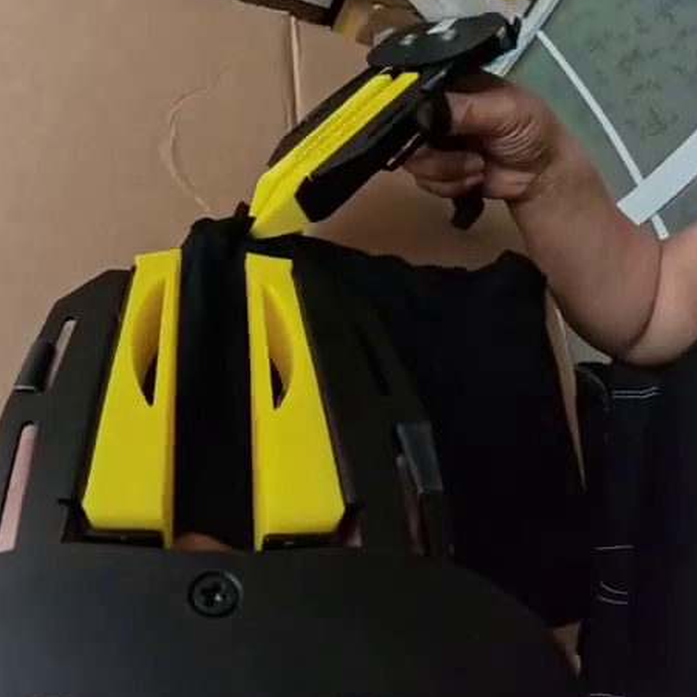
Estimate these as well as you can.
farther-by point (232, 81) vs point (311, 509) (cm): 25.2
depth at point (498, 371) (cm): 27.8
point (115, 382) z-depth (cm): 7.6
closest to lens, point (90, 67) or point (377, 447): point (377, 447)
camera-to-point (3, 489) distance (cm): 5.7
